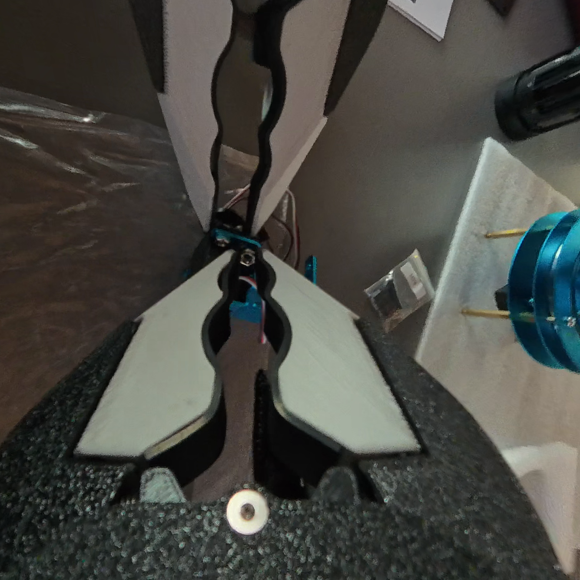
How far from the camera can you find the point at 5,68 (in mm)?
165

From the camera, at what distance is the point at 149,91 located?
19.8 centimetres

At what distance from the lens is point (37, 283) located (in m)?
0.173

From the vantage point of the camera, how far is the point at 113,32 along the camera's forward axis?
189mm

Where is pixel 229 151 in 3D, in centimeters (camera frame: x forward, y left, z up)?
(22.2, 4.1, 9.0)

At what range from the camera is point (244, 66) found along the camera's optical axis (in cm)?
22.6

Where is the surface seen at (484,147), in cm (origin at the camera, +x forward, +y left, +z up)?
(32.3, -16.4, 12.3)

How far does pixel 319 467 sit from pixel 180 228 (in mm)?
173

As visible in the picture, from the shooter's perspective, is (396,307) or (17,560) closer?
(17,560)

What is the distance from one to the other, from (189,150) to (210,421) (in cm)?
11.6

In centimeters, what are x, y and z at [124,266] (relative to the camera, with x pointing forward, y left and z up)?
(19.4, 9.8, 1.4)

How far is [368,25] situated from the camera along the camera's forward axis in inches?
5.33

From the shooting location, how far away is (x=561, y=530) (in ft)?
1.156

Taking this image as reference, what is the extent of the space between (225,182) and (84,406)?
0.180 metres

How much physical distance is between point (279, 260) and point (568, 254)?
225mm

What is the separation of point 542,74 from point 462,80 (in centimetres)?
5.7

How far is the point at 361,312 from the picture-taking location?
27.1 centimetres

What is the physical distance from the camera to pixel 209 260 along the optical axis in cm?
16.8

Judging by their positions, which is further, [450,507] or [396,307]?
[396,307]

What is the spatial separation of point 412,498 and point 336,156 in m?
0.239
